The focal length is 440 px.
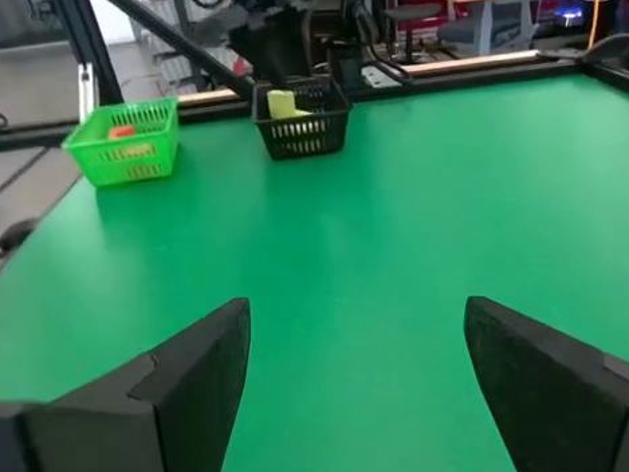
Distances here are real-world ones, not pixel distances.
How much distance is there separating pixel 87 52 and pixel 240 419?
0.561 metres

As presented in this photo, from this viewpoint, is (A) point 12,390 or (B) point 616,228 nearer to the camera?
(A) point 12,390

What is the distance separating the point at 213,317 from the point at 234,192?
14.60 inches

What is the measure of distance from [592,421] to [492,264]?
0.871 ft

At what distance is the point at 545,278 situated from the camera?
0.969 ft

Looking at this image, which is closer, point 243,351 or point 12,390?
point 243,351

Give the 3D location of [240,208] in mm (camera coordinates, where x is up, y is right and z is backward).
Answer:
(27, -71, -420)

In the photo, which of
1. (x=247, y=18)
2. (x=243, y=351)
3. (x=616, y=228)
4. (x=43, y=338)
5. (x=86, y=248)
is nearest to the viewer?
(x=243, y=351)

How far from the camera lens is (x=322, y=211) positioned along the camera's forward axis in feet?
1.318

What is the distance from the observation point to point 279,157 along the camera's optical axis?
499 mm

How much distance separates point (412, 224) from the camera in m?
0.367

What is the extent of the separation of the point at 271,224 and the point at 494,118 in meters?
0.333

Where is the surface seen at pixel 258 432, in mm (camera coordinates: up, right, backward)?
(-102, -29, -224)

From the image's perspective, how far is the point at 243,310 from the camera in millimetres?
96

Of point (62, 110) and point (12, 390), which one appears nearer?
point (12, 390)

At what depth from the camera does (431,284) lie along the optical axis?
0.994 ft

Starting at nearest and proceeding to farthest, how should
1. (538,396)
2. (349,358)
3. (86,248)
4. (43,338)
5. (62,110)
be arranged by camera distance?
(538,396)
(349,358)
(43,338)
(86,248)
(62,110)

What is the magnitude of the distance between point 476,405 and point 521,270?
0.121 m

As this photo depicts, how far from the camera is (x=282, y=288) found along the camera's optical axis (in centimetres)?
31.6

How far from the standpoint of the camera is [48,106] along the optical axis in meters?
3.147

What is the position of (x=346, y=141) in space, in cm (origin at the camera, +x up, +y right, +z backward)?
(11.6, 3.9, -53.2)

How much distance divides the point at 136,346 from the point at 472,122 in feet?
1.496

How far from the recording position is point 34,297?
339 mm
